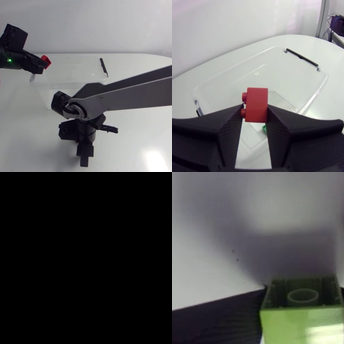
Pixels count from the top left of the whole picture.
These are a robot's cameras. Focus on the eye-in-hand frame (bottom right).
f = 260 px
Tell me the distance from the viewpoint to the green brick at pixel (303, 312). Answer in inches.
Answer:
about 3.9 inches
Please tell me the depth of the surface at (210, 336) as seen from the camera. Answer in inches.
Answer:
about 2.9 inches
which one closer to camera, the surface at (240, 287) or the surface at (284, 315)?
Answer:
the surface at (284, 315)
